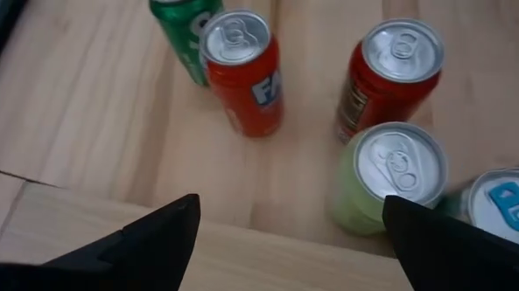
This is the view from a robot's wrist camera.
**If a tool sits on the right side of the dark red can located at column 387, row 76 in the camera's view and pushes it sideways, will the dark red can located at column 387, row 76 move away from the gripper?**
no

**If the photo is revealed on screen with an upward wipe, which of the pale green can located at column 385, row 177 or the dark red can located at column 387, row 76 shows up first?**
the pale green can

